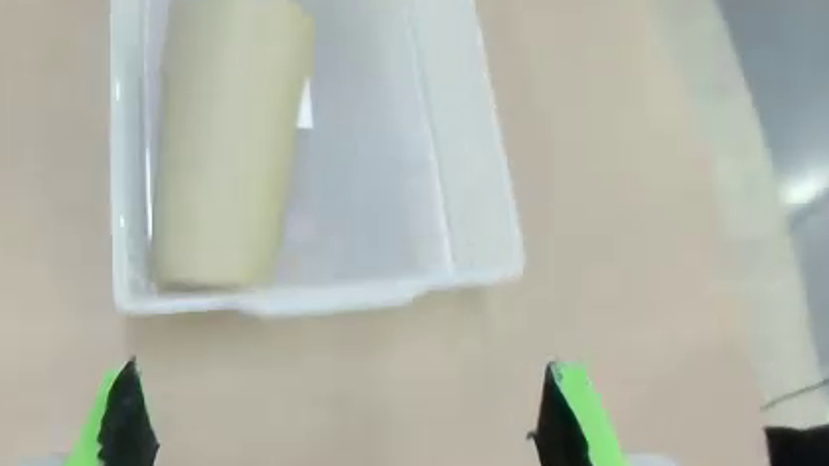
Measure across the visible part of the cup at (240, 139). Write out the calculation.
Real size: about 7.3 cm
Edges: (160, 133), (296, 144)
Size in pixels = sqrt((296 - 160)^2 + (144 - 133)^2) = 136 px
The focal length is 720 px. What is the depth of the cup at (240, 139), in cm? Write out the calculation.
Depth = focal length * real size / size in pixels = 720 * 7.3 / 136 = 38.6 cm
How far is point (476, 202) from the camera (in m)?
0.419
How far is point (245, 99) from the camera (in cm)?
36.3
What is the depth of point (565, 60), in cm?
52.5
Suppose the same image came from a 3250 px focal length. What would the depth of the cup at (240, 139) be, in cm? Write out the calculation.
Depth = focal length * real size / size in pixels = 3250 * 7.3 / 136 = 174.4 cm
